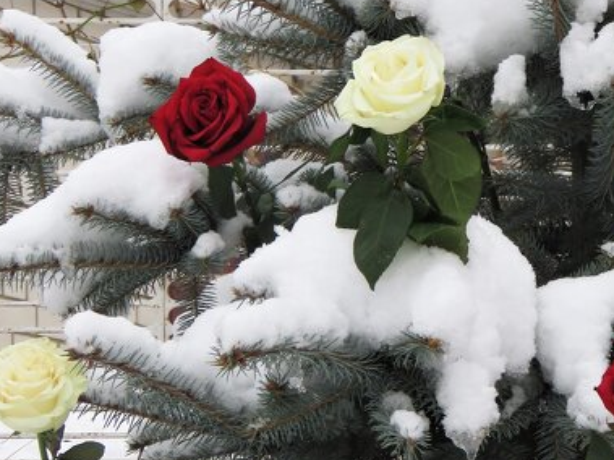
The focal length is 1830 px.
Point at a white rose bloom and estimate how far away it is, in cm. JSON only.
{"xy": [28, 386], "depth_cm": 113.3}
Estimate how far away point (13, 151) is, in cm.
132.2
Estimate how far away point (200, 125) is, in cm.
113.5
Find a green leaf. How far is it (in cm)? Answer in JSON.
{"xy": [381, 234], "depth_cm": 106.3}
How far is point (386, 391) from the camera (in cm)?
106.7
